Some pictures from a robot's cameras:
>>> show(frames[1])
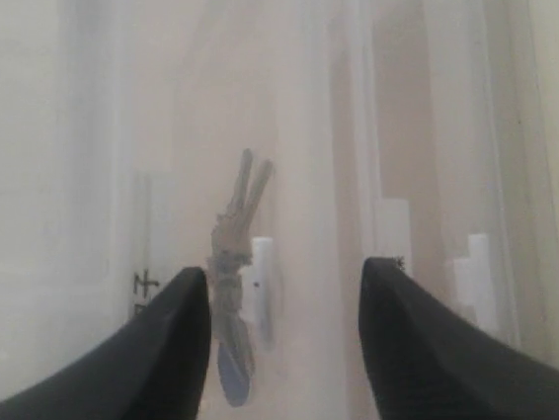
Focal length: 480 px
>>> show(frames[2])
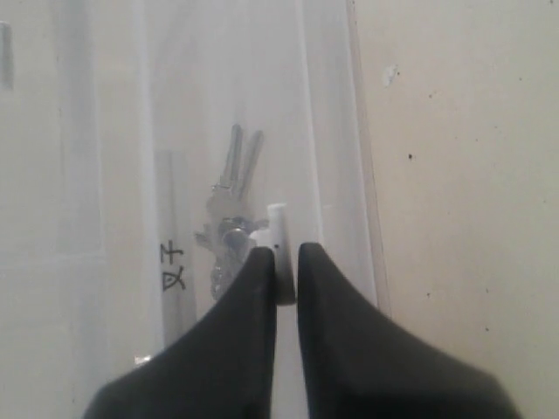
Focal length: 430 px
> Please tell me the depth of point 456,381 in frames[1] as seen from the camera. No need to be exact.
Depth: 67 mm.
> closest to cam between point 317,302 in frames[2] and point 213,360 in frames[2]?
Should be point 213,360 in frames[2].
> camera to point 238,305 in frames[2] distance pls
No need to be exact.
I'd say 88 mm.
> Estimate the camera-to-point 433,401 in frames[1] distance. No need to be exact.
Its depth is about 62 mm.
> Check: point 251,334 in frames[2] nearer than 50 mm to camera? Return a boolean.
False
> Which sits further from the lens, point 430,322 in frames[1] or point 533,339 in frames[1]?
Point 533,339 in frames[1] is more distant.
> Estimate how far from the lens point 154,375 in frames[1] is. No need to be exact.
86 mm from the camera.
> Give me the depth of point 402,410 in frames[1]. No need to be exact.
About 81 mm.
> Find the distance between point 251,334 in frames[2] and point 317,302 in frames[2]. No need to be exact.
Roughly 17 mm.
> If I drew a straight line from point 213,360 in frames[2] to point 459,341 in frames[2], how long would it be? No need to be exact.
154 mm
